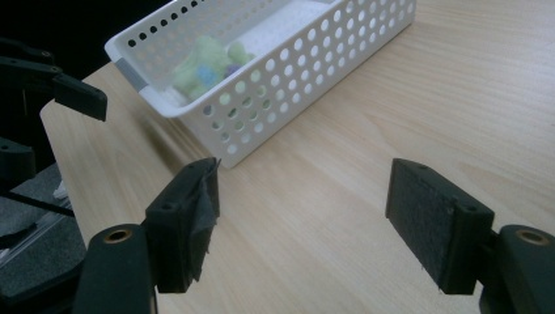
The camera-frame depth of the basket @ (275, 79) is 233 mm.
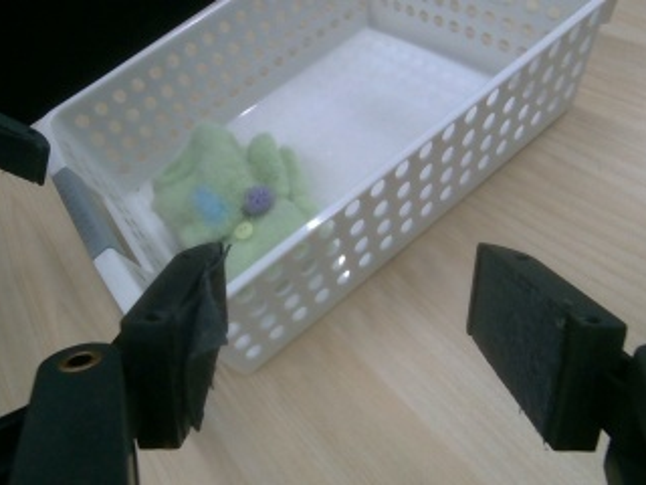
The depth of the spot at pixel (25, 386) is 270 mm.
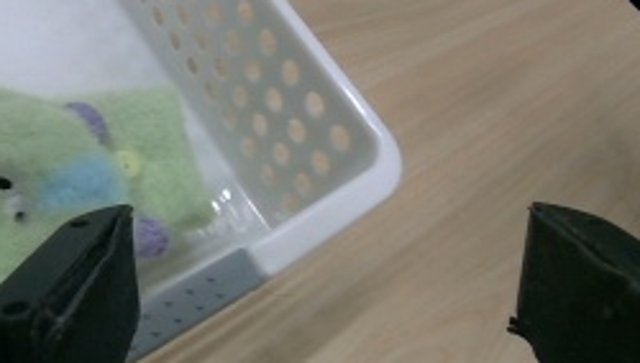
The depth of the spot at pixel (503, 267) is 287 mm.
